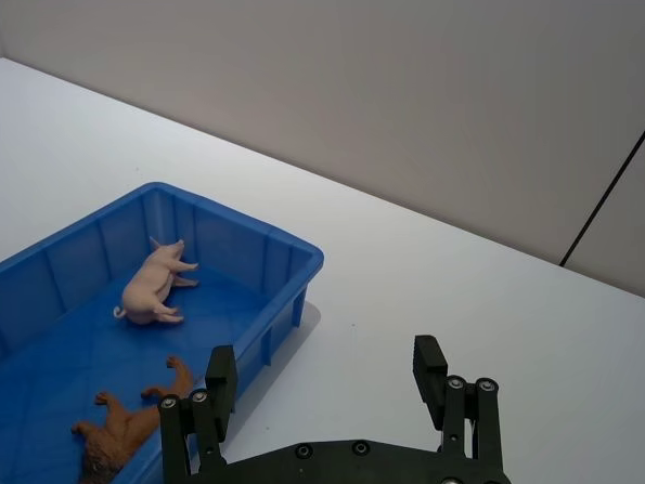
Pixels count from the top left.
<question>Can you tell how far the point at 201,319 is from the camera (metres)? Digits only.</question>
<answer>0.361</answer>
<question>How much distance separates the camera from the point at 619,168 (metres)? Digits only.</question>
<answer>0.429</answer>
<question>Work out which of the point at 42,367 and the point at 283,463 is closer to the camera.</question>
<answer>point at 283,463</answer>
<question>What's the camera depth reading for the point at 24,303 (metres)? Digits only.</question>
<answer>0.302</answer>
